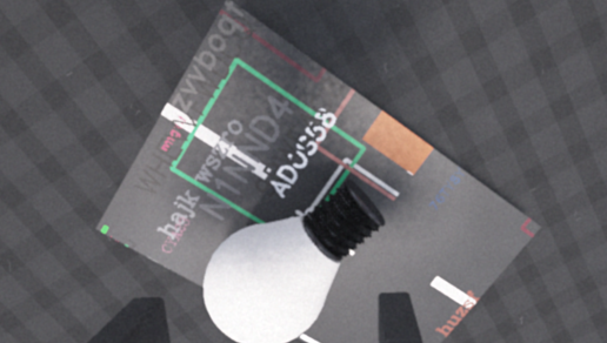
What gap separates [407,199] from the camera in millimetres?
192

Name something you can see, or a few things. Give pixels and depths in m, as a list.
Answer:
- bulb (285, 268): 0.157 m
- book (286, 157): 0.193 m

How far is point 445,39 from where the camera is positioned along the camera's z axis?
0.640 feet

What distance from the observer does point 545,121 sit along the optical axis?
19.9 cm

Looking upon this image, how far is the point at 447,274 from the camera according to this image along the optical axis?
0.200 meters

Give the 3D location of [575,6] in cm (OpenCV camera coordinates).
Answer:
(13.4, -8.1, 18.6)

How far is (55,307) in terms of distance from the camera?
0.246 metres

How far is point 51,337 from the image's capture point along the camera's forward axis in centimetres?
25.2

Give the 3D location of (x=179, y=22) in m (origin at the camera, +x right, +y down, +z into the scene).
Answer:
(-0.056, -0.069, 0.205)

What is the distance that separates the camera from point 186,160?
0.647 feet

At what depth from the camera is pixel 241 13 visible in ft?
0.592
